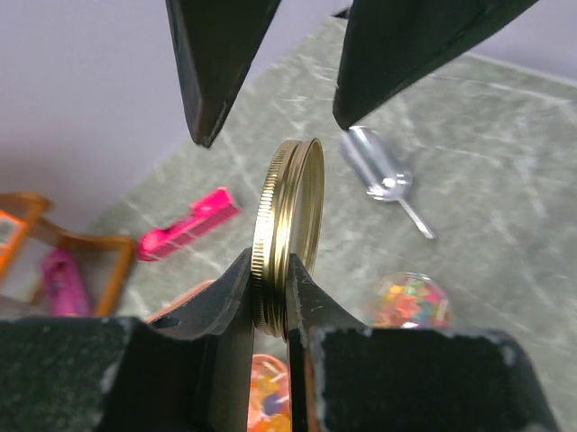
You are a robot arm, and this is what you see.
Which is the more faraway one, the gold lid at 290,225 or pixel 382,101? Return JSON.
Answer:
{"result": "pixel 382,101"}
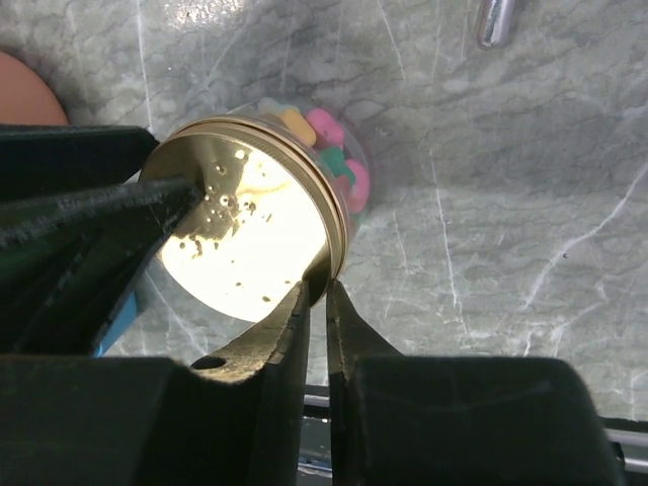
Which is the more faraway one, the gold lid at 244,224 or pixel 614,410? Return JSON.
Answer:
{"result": "pixel 614,410"}
